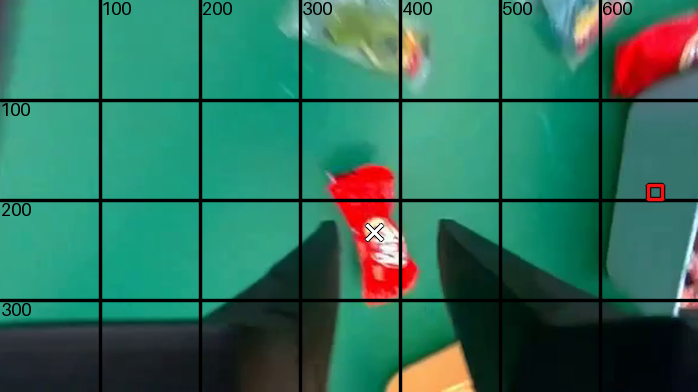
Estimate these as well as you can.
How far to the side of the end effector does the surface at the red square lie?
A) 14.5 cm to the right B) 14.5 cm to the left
A
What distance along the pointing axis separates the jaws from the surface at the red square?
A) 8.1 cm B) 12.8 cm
A
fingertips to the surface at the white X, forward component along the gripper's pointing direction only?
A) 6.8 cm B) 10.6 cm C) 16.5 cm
A
